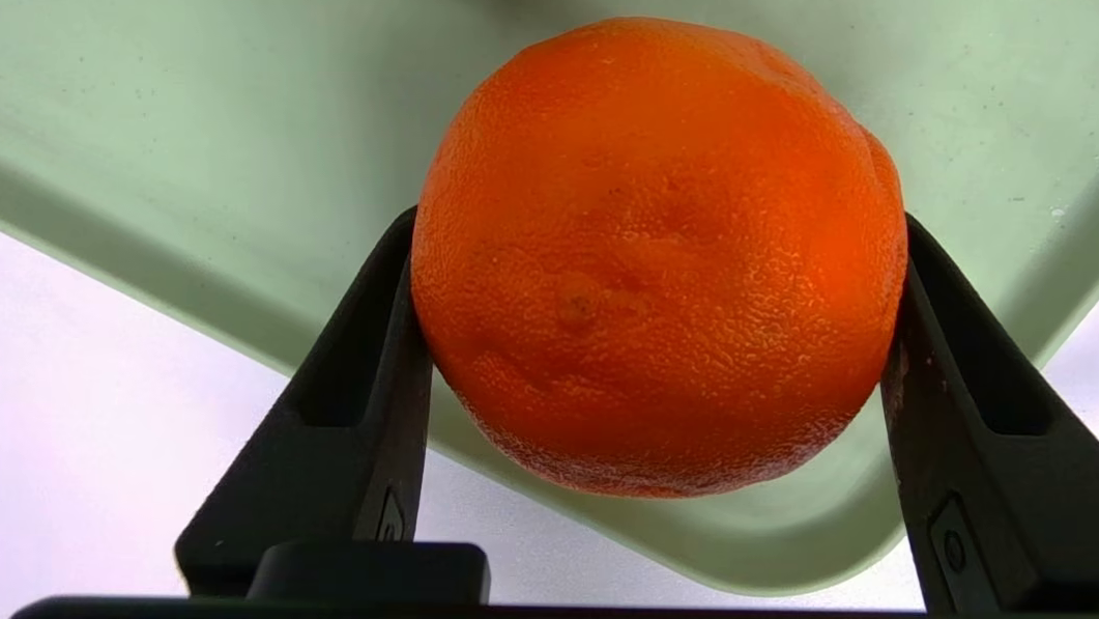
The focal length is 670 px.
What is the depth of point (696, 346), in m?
0.076
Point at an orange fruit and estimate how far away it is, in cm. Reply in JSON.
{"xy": [658, 238], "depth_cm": 7.7}
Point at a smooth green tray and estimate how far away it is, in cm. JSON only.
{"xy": [211, 45], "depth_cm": 13.9}
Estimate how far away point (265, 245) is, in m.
0.150
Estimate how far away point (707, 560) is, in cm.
16.6
